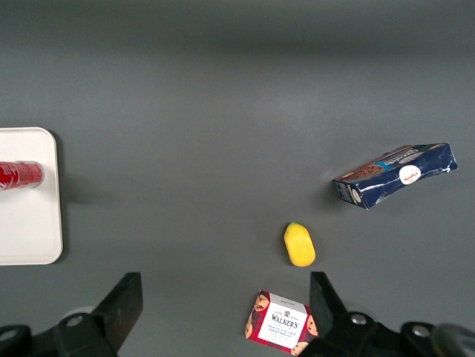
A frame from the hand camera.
Query: Can you estimate how long the lemon located at [298, 244] is?
Result: roughly 8.2 cm
Query: how wide the lemon located at [298, 244] is?
Result: roughly 4.8 cm
Query: Say the depth of the bottle located at [18, 175].
Result: roughly 48.0 cm
Query: i need the depth for the lemon located at [298, 244]
Result: roughly 51.6 cm
